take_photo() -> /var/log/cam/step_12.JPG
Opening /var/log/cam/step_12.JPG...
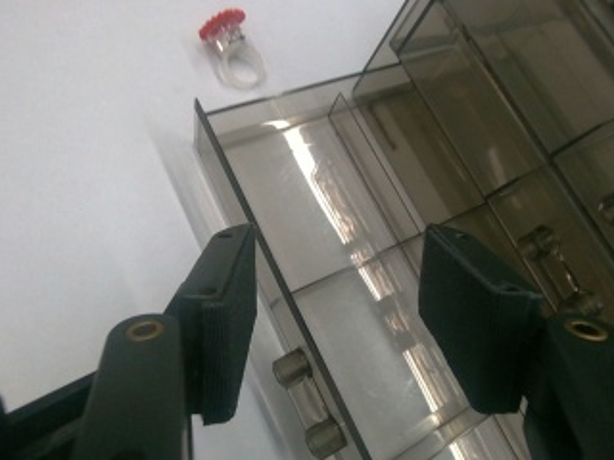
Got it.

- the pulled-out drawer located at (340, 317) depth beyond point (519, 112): 0.029 m
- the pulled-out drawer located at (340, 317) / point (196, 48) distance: 0.140 m
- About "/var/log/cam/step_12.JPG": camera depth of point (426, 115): 0.177 m
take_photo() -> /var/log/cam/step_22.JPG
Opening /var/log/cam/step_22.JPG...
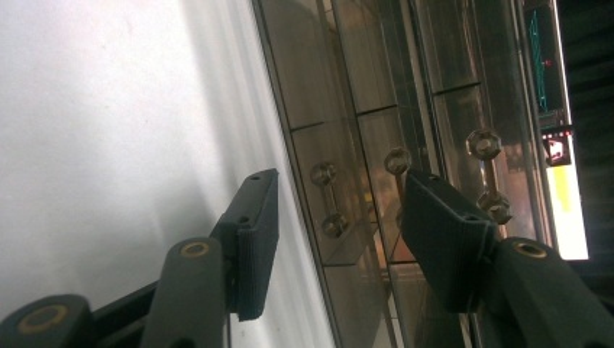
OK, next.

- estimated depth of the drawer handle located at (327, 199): 0.152 m
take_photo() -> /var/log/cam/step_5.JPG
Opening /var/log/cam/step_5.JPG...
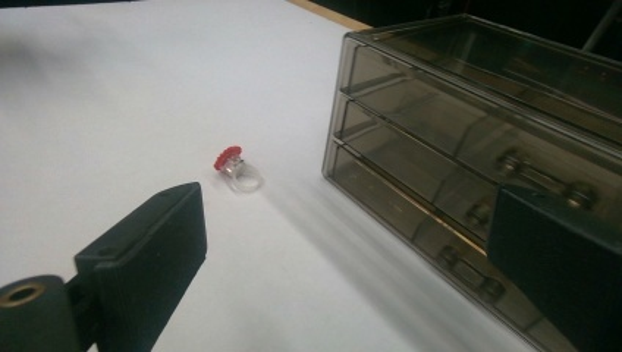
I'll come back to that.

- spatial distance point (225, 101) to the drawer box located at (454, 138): 0.222 m
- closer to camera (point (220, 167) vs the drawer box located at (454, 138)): the drawer box located at (454, 138)
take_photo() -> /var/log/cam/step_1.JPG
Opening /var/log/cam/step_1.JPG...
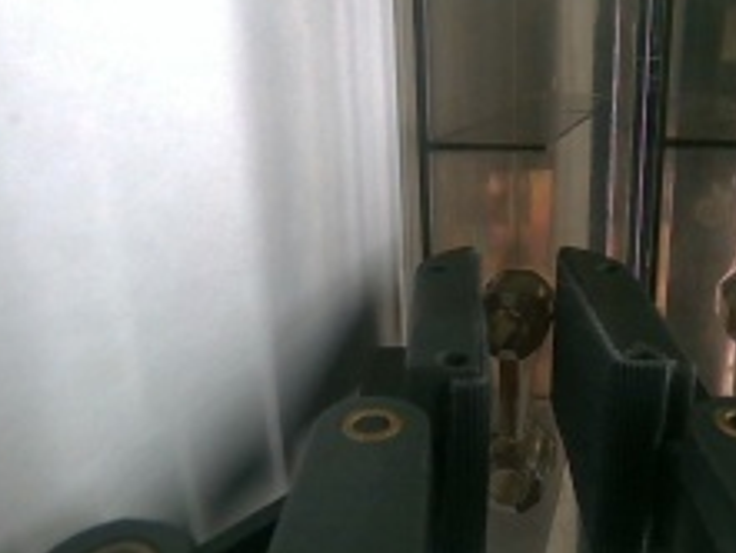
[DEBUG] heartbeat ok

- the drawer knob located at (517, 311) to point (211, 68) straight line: 0.048 m
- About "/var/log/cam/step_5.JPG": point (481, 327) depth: 0.165 m
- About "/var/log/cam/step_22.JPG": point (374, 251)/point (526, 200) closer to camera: point (526, 200)
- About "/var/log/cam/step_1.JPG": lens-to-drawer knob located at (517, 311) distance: 0.092 m
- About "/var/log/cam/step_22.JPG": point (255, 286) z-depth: 0.069 m
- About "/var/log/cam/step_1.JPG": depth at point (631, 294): 0.082 m
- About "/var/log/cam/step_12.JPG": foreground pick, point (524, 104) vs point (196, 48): point (524, 104)
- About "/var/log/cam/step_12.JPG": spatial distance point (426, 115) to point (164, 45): 0.123 m
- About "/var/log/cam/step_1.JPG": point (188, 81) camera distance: 0.063 m
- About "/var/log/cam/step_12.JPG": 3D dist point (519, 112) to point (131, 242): 0.146 m
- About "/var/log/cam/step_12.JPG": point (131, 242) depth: 0.156 m
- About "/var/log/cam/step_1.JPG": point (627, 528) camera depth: 0.075 m
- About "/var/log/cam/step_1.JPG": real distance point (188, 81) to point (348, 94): 0.024 m
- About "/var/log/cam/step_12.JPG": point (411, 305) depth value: 0.183 m
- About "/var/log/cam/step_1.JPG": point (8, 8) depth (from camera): 0.046 m
